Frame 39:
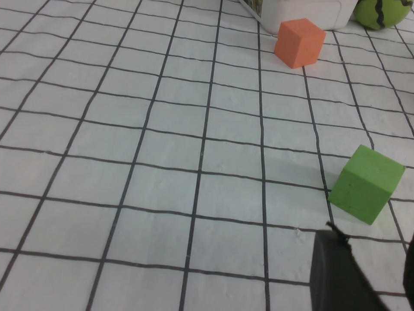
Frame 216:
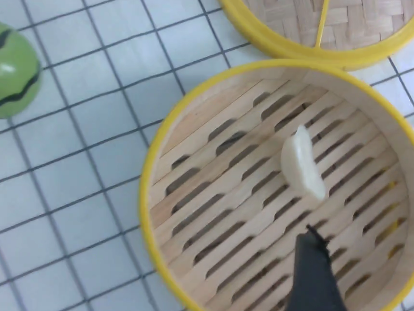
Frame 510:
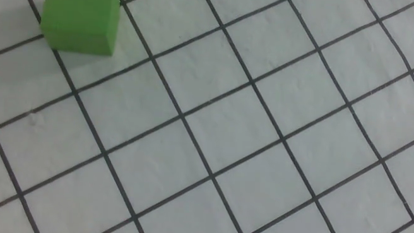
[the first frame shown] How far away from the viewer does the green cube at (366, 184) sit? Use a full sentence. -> Along the camera's viewing axis, the green cube at (366, 184) is 26.1cm out.
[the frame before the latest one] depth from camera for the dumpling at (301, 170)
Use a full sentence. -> The estimated depth of the dumpling at (301, 170) from the camera is 32.5cm.
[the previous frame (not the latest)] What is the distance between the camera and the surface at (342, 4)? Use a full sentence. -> Along the camera's viewing axis, the surface at (342, 4) is 38.0cm out.
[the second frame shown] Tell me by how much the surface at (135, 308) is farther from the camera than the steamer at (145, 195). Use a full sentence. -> Along the optical axis, the surface at (135, 308) is offset behind the steamer at (145, 195) by 6.2cm.
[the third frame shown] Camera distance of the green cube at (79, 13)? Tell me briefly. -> The green cube at (79, 13) is at a depth of 32.3cm.
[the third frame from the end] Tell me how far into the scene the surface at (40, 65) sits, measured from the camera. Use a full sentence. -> In camera coordinates, the surface at (40, 65) has a depth of 37.7cm.
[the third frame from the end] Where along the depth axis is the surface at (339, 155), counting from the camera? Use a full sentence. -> The camera sees the surface at (339, 155) at a depth of 33.3cm.
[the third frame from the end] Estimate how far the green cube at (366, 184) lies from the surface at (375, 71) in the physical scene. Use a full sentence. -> From the surface at (375, 71) to the green cube at (366, 184) it is 24.7cm.
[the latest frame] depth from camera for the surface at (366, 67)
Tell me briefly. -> The camera is separated from the surface at (366, 67) by 36.9cm.
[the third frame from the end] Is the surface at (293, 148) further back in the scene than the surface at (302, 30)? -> nope
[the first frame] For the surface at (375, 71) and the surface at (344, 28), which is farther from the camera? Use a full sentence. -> Of the surface at (375, 71) and the surface at (344, 28), the one farther from the camera is the surface at (344, 28).
